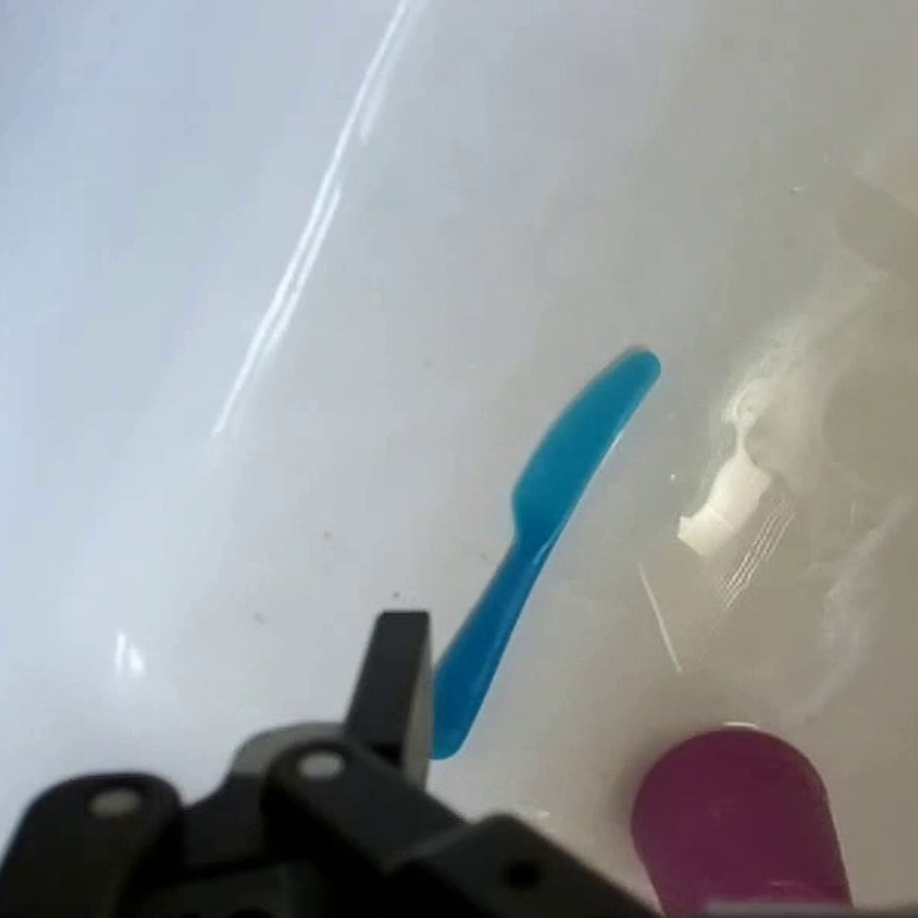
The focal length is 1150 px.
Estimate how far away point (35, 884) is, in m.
0.10
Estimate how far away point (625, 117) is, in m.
0.37
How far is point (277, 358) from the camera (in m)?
0.39
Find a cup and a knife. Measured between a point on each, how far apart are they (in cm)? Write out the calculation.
Cup: pixel (734, 823), depth ≈ 38.3 cm
Knife: pixel (540, 526), depth ≈ 40.8 cm
Gap across the image ≈ 11.8 cm
Depth gap = 40.8 - 38.3 = 2.5 cm
Straight-line distance = sqrt(gap across the image^2 + depth gap^2) = sqrt(11.8^2 + 2.5^2) = 12.1 cm
